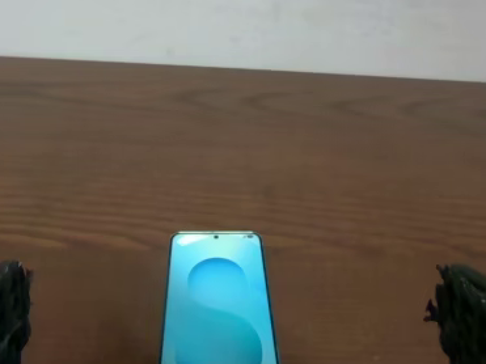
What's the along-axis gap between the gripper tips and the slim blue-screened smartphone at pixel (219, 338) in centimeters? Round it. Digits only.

10

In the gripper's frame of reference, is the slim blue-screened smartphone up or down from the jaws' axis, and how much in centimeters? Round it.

down: 15

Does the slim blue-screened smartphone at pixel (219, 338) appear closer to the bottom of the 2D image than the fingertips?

yes

